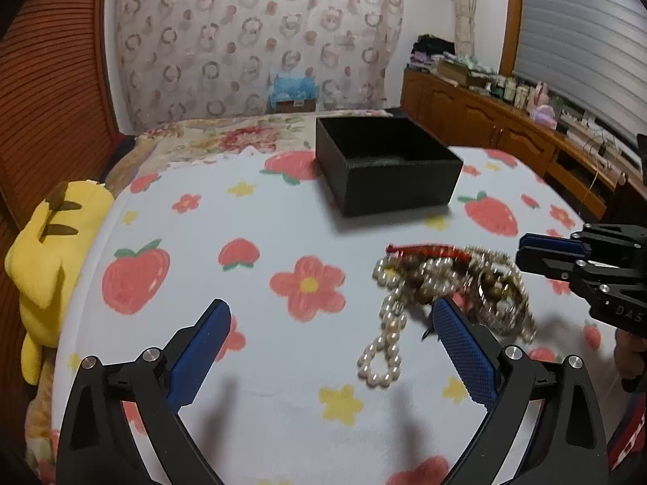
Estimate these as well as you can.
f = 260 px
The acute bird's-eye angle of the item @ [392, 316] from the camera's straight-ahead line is 13 deg.
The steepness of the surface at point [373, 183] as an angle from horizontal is 89 deg.
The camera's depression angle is 47 deg.
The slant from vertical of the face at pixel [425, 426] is 90 deg.
